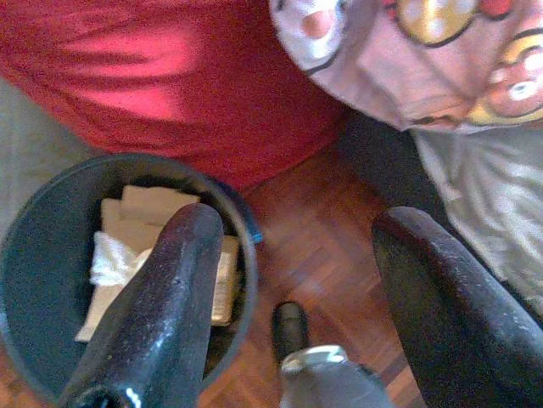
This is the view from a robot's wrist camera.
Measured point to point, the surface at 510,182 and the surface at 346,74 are 0.211 m apart.
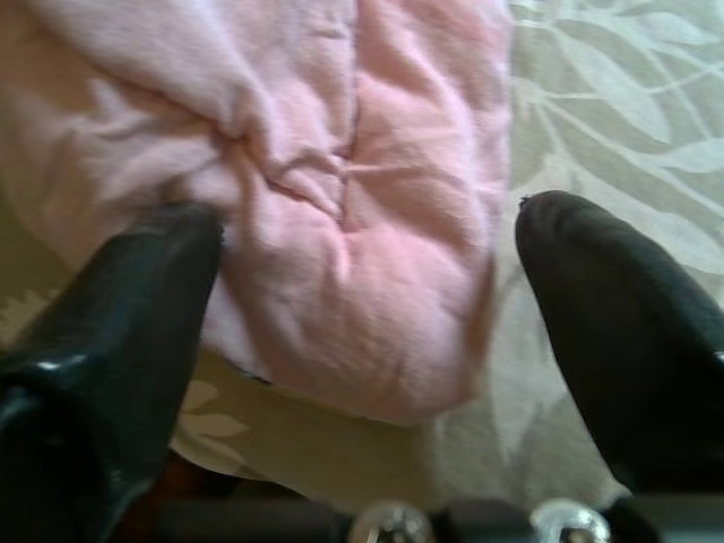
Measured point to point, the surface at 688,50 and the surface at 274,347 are 0.161 m apart.
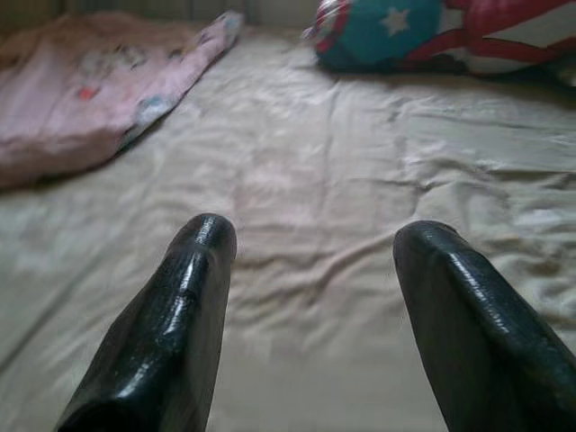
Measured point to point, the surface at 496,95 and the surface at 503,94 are 0.019 m apart.
